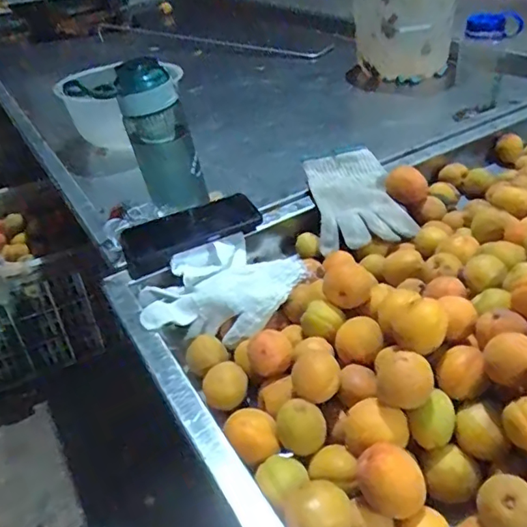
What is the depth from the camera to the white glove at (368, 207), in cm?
67.7
